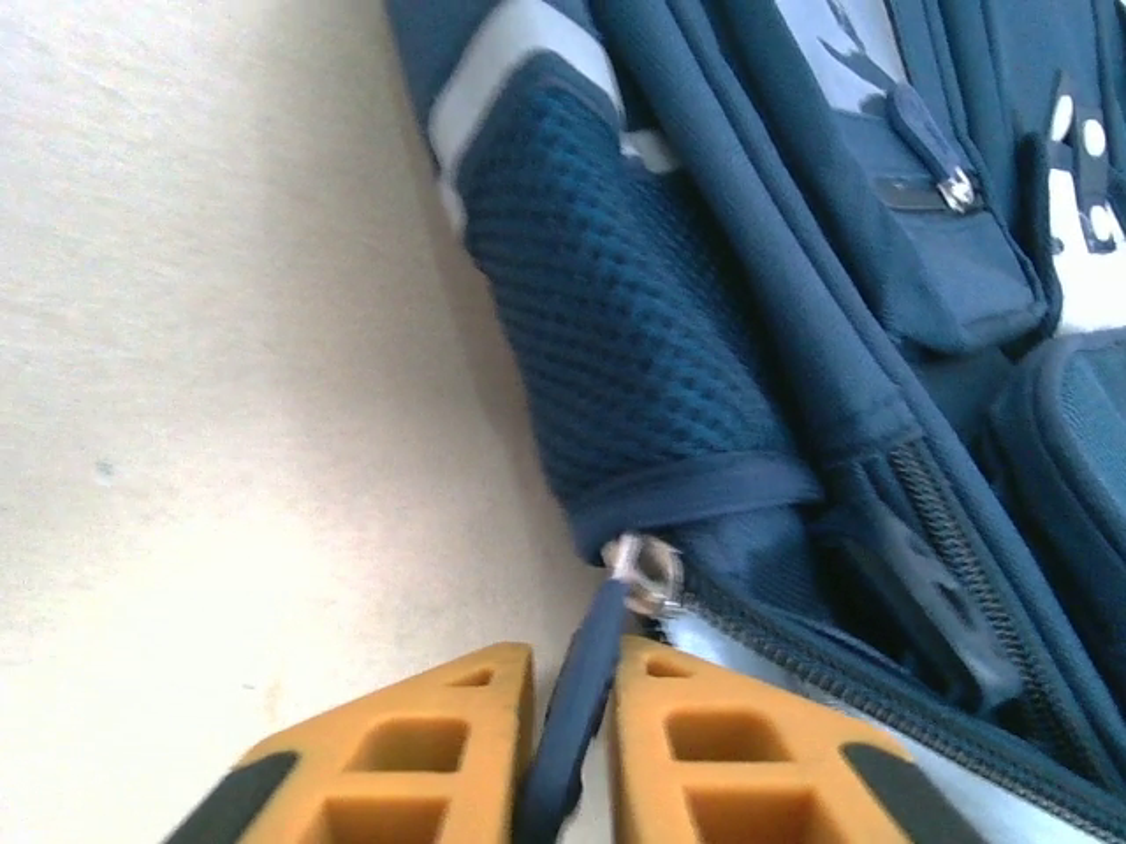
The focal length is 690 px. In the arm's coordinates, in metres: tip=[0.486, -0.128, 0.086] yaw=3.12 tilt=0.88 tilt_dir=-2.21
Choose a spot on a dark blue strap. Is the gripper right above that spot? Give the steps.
Dark blue strap: pixel (716, 484)
Spot straight below the gripper: (388, 633)
Gap right in the picture ~ 0.014 m
Gap up in the picture ~ 0.025 m
Picture right, in the arm's axes = (cos(yaw), sin(yaw)) = (cos(3.12), sin(3.12)) = (-1.000, 0.022)
Picture up, in the arm's axes = (-sin(yaw), cos(yaw)) = (-0.022, -1.000)
Move = gap right * picture right + gap up * picture up = 0.014 * (-1.000, 0.022) + 0.025 * (-0.022, -1.000) = (-0.015, -0.025) m
New position = tip + move = (0.486, -0.128) + (-0.015, -0.025) = (0.471, -0.153) m
Distance to move = sqrt((-0.015)**2 + (-0.025)**2) = 0.029 m
Lined up (within 0.02 m)? 0.029 >= 0.02, so no
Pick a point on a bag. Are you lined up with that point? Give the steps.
Bag: pixel (771, 320)
Spot straight below the gripper: (388, 633)
Gap right in the picture ~ 0.035 m
Gap up in the picture ~ 0.055 m
Picture right, in the arm's axes = (cos(yaw), sin(yaw)) = (cos(3.12), sin(3.12)) = (-1.000, 0.022)
Picture up, in the arm's axes = (-sin(yaw), cos(yaw)) = (-0.022, -1.000)
Move = gap right * picture right + gap up * picture up = 0.035 * (-1.000, 0.022) + 0.055 * (-0.022, -1.000) = (-0.036, -0.054) m
New position = tip + move = (0.486, -0.128) + (-0.036, -0.054) = (0.450, -0.182) m
Distance to move = sqrt((-0.036)**2 + (-0.054)**2) = 0.065 m
Lined up (within 0.02 m)? 0.065 >= 0.02, so no
